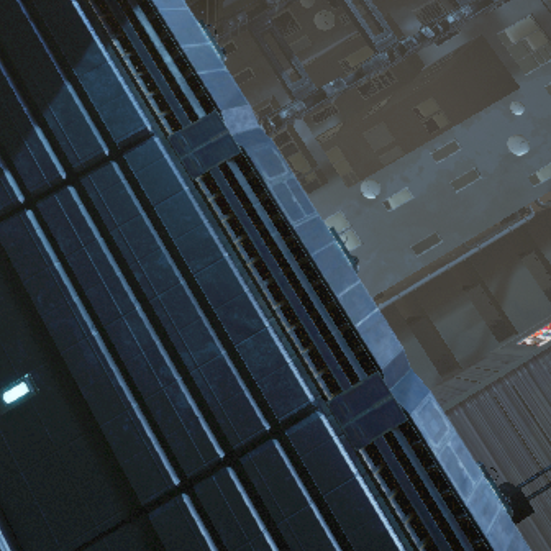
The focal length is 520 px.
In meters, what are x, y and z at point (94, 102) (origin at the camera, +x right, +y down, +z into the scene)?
(-3.55, -3.38, 9.68)

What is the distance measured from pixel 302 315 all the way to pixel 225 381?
6.44ft

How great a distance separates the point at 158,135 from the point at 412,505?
848cm

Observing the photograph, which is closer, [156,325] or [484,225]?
[156,325]

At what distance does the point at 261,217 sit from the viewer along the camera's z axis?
1038cm

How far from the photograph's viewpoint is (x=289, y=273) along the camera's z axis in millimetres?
10589

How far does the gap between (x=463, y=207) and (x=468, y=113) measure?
7602 millimetres

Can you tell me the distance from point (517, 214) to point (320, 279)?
17.4 metres

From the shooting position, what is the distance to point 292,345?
418 inches

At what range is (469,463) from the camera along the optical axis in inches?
434

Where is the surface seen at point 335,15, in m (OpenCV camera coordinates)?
(2.59, -11.86, 24.05)

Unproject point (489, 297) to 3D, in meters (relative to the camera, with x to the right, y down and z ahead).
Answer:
(9.50, 0.94, 25.79)

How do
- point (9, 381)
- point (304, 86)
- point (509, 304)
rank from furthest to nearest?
point (509, 304) > point (304, 86) > point (9, 381)

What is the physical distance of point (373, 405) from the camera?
10313 millimetres

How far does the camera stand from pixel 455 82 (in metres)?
28.3

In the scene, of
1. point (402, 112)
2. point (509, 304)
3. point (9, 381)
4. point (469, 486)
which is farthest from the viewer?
point (402, 112)

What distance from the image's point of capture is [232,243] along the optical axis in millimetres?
10558

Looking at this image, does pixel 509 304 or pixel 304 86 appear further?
pixel 509 304

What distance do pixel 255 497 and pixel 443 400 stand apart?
14.6 meters

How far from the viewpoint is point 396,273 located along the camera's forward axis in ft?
76.6

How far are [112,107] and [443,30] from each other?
18.4 m

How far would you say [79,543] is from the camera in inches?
361

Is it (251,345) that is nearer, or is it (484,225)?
(251,345)
